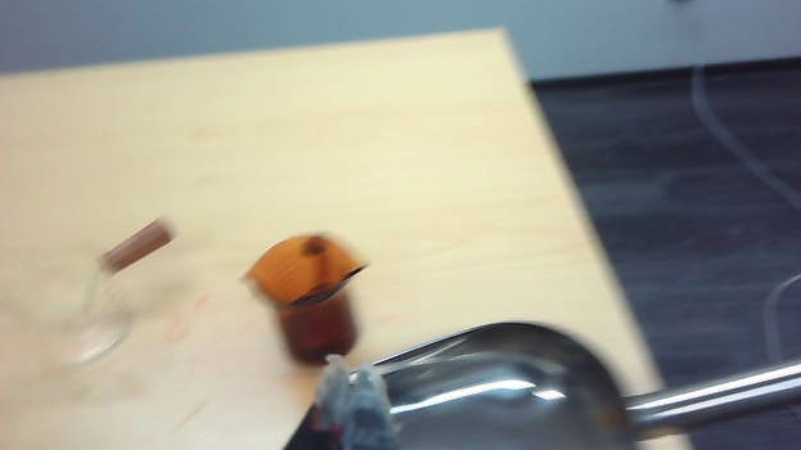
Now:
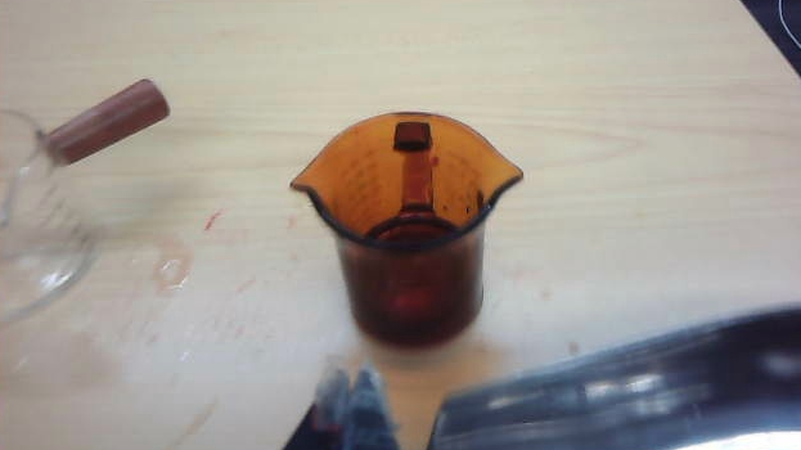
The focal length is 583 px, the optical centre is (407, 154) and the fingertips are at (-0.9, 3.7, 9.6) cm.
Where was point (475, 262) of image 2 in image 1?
[347, 313]
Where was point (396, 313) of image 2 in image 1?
[307, 345]
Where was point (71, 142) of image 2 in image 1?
[117, 259]
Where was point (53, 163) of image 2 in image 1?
[110, 272]
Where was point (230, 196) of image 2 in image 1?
[212, 286]
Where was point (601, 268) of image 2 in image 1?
[428, 315]
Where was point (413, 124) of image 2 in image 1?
[313, 240]
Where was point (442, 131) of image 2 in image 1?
[329, 244]
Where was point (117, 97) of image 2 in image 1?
[142, 231]
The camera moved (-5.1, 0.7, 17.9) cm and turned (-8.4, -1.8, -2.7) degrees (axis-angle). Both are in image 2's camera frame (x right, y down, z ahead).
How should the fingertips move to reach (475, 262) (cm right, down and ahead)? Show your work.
In image 1: (347, 313)
Lens distortion: small
Without the rotation = (347, 313) rotated by (8.4, 1.8, 2.7) degrees = (362, 221)
Disparity in x = 362 − 475 = -113 px
Pixels from centre = 362 − 407 = -45 px
Depth = (focal length × move right − pixels from centre × move ahead) / disparity = (583 × (-5.1) − (-45) × 17.9) / (-113) = (-2973.3 − (-805.5)) / (-113) = -2167.8 / (-113) = 19.2 cm
Right of the camera = (x − centre x) × depth / focal length = (475 − 407) × 19.2 / 583 = 2.2 cm
Down from the camera = (y − centre y) × depth / focal length = (262 − 154) × 19.2 / 583 = 3.6 cm
From the fingertips = (right, down, depth) − fingertips = (2.2, 3.6, 19.2) − (-0.9, 3.7, 9.6) = (3.1, -0.1, 9.6) cm
Between the fingers? no
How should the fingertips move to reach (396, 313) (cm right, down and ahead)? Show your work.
In image 1: (307, 345)
Lens distortion: small
Without the rotation = (307, 345) rotated by (8.4, 1.8, 2.7) degrees = (322, 249)
Disparity in x = 322 − 396 = -74 px
Pixels from centre = 322 − 407 = -85 px
Depth = (focal length × move right − pixels from centre × move ahead) / disparity = (583 × (-5.1) − (-85) × 17.9) / (-74) = (-2973.3 − (-1521.5)) / (-74) = -1451.8 / (-74) = 19.6 cm
Right of the camera = (x − centre x) × depth / focal length = (396 − 407) × 19.6 / 583 = -0.4 cm
Down from the camera = (y − centre y) × depth / focal length = (313 − 154) × 19.6 / 583 = 5.3 cm
From the fingertips = (right, down, depth) − fingertips = (-0.4, 5.3, 19.6) − (-0.9, 3.7, 9.6) = (0.5, 1.6, 10.0) cm
Between the fingers? no
